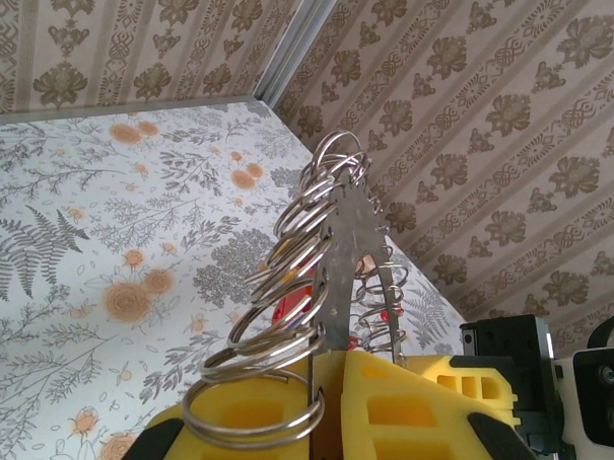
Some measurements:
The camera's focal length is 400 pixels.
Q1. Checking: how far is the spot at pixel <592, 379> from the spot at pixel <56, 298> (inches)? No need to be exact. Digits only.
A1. 17

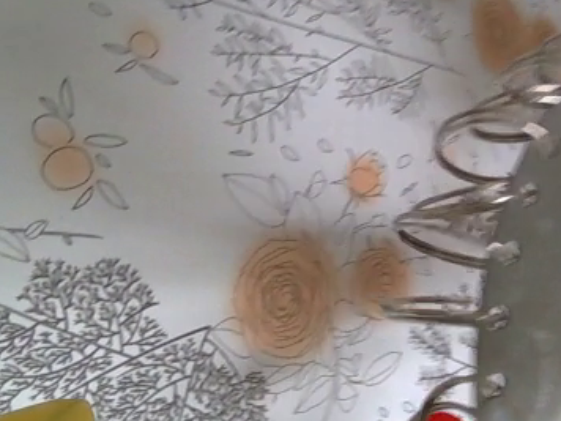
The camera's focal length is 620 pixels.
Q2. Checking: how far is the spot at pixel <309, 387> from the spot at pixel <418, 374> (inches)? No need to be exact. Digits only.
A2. 2

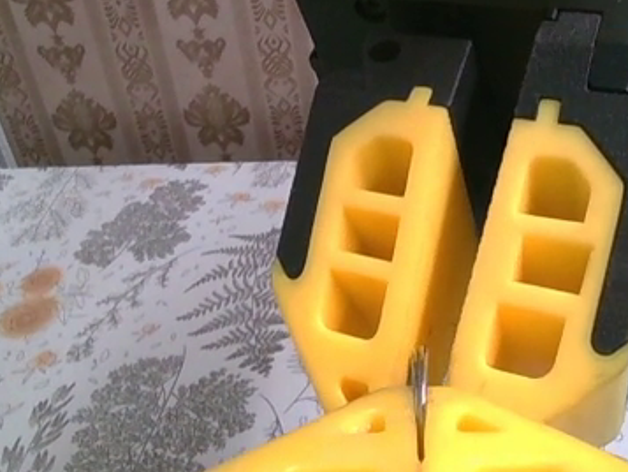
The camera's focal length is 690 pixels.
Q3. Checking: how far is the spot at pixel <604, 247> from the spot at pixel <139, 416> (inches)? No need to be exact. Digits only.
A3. 15

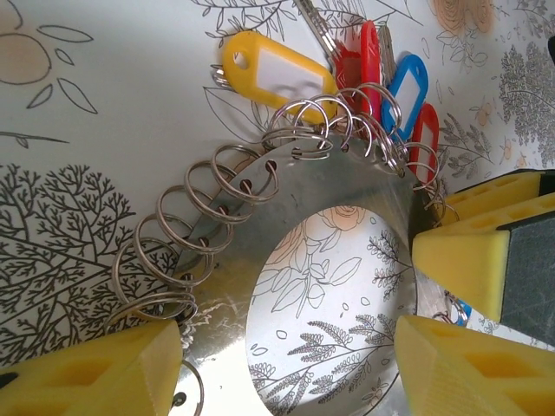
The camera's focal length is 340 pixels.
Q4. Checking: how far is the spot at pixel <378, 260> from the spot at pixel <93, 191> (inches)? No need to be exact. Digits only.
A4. 5

